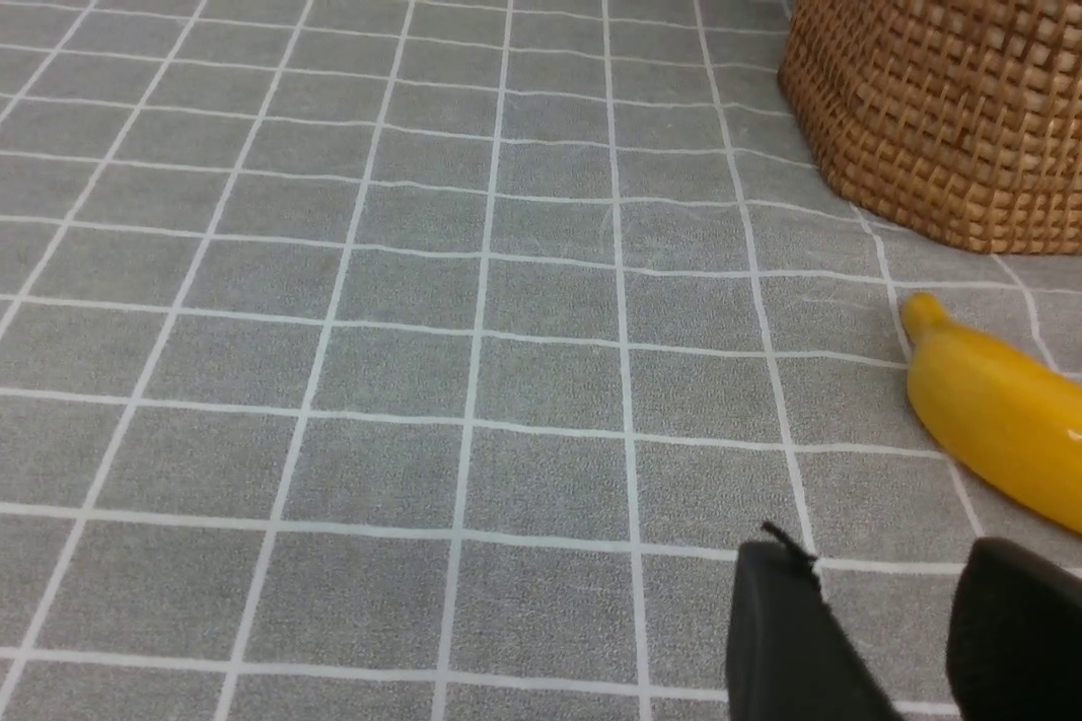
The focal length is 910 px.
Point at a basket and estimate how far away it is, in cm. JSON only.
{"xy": [980, 104], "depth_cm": 30.8}
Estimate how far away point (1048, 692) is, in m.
0.098
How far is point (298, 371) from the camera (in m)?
0.272
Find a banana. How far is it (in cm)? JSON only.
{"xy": [1061, 444], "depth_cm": 23.9}
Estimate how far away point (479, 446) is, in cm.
25.6
